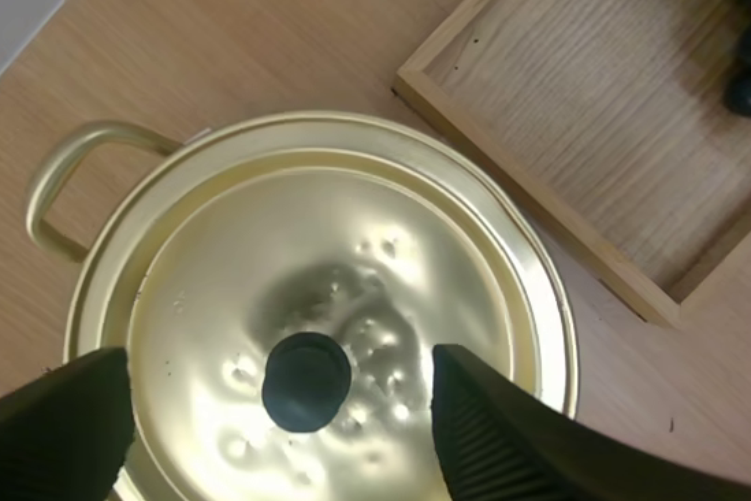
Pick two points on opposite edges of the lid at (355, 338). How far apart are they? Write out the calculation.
Actual span ~ 16.9 cm
Opposite edges: (69, 338), (573, 338)
Span in pixels = 573 - 69 = 504 px
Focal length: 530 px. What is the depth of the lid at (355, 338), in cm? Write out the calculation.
Depth = focal length * actual span / span in pixels = 530 * 16.9 / 504 = 17.8 cm
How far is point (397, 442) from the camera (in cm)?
17.5
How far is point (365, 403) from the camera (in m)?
0.173
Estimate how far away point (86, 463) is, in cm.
9.6
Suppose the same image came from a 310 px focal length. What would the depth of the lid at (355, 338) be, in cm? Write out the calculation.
Depth = focal length * actual span / span in pixels = 310 * 16.9 / 504 = 10.4 cm
